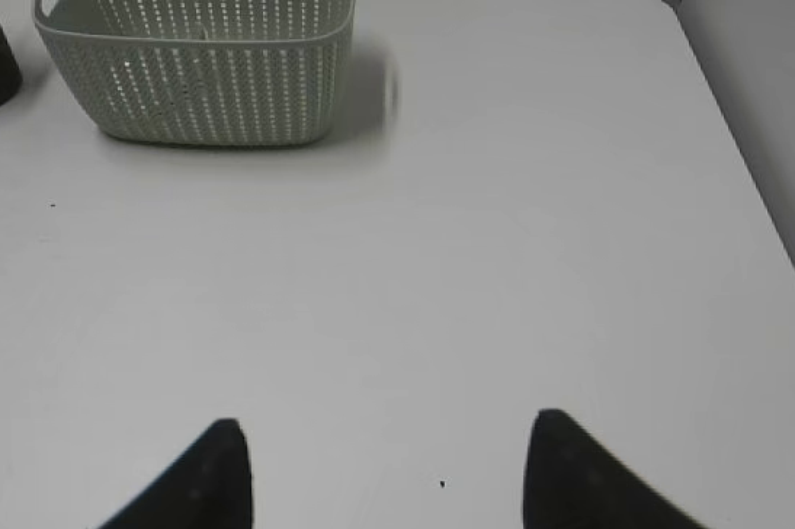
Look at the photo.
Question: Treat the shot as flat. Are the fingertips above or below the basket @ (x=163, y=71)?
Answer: below

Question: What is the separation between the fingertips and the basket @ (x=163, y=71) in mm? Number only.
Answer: 412

